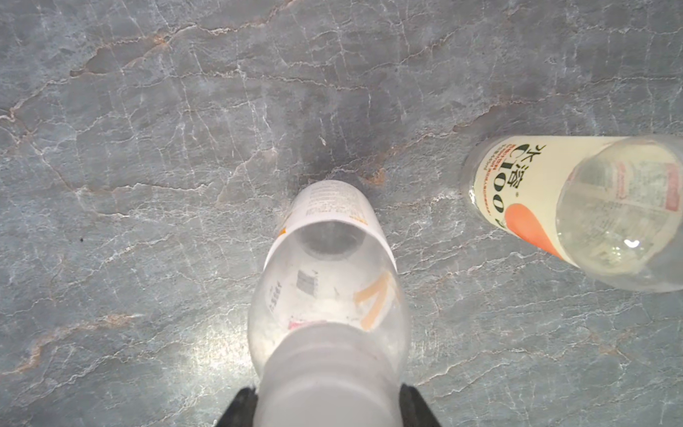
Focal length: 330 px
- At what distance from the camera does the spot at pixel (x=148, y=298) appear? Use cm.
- 26.6 centimetres
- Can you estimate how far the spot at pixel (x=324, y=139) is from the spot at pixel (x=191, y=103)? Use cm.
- 10.2 centimetres
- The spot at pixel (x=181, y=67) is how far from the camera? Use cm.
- 23.8 centimetres
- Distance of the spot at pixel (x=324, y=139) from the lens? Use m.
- 0.255 metres
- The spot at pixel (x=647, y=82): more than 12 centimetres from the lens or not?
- yes
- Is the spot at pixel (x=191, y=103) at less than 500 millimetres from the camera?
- yes
